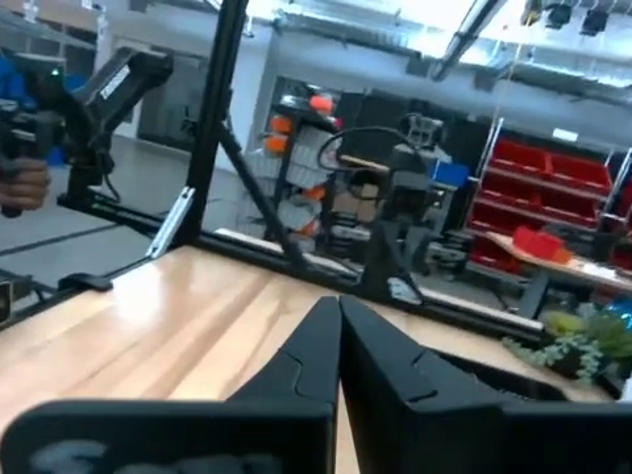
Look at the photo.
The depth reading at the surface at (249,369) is 45 cm.
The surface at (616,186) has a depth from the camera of 397 cm.
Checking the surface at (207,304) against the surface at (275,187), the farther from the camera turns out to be the surface at (275,187).
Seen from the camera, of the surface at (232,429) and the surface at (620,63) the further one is the surface at (620,63).
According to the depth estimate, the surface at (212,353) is 46 cm from the camera.
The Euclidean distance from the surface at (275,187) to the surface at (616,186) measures 318 cm.
